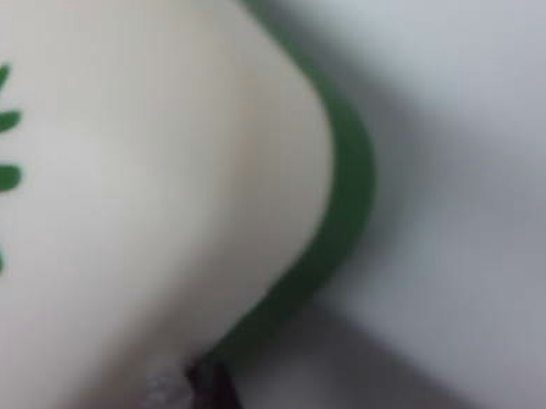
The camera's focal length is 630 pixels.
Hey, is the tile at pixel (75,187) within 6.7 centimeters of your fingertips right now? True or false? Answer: true
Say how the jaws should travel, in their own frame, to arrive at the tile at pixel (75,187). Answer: left: 1.8 centimeters, up: 2.9 centimeters, forward: 0.9 centimeters
